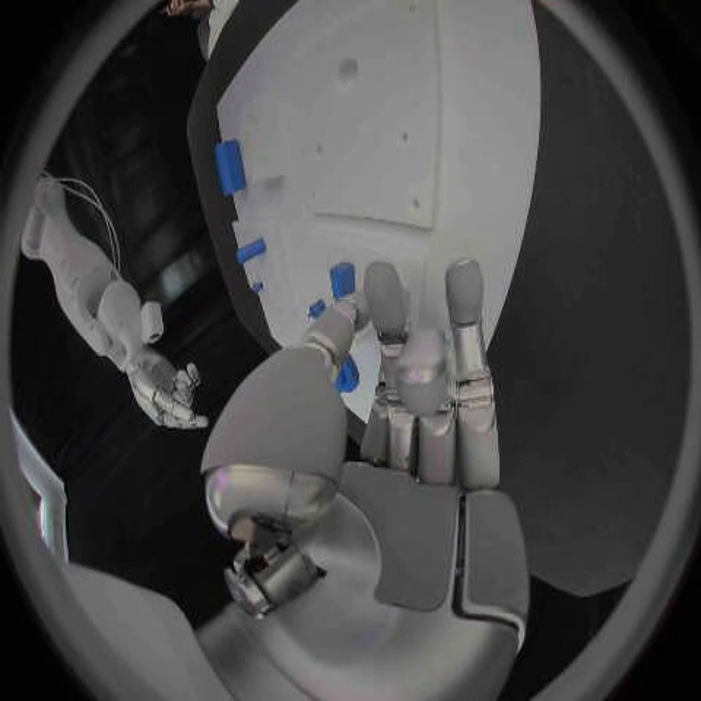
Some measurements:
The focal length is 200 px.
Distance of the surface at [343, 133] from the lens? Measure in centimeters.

approximately 10.0 cm

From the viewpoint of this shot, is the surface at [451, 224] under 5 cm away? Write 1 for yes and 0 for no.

0

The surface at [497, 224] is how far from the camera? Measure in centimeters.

approximately 7.9 cm

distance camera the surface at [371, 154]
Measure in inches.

approximately 3.8 in

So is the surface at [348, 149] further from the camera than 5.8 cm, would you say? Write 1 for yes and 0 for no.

1

